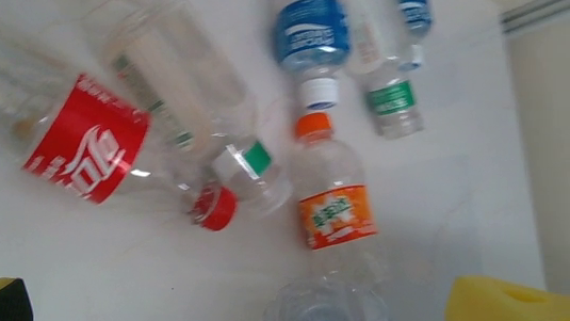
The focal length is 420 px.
Operator: Out of the orange-labelled bottle located at [336, 206] and the red-labelled bottle located at [85, 143], which is farther from where the gripper's fingertips are?
Robot: orange-labelled bottle
Operator: To get the red-labelled bottle located at [85, 143] over to the blue-labelled bottle located at [312, 31], would it have to go right or left in the image?
Robot: right
Operator: In this photo, which way must the blue-labelled bottle located at [312, 31] travel vertically to reach the orange-labelled bottle located at [336, 206]: up or down?
Robot: down
Operator: The red-labelled bottle located at [85, 143] is where the blue-labelled bottle located at [312, 31] needs to go. Does it have to move closer to the camera or farther from the camera?
Robot: closer
